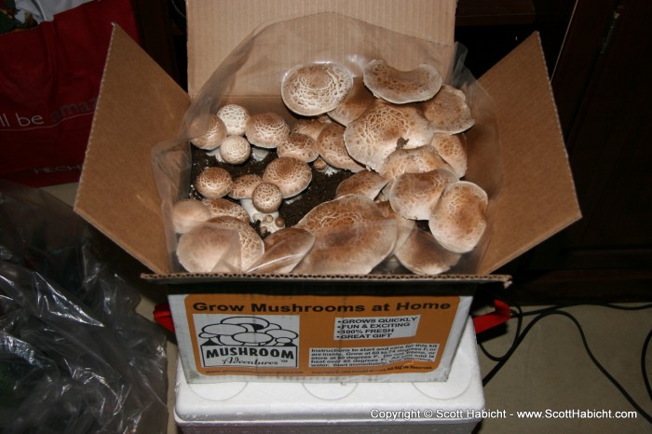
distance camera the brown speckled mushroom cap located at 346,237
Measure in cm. 80.7
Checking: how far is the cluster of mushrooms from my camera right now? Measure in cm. 84.9
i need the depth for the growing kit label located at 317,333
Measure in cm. 84.5
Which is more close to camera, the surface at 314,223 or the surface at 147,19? surface at 314,223
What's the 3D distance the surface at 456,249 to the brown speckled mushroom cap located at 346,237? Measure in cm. 11.1
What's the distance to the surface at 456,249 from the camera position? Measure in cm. 83.1
